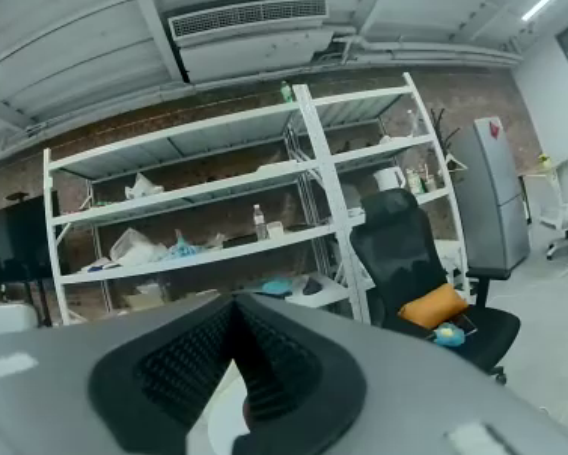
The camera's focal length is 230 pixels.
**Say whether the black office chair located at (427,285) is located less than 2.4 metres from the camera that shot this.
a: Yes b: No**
a

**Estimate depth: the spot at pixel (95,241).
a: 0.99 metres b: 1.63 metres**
b

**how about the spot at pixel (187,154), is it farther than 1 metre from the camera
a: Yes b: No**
a

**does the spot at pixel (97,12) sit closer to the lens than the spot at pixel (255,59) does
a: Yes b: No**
a

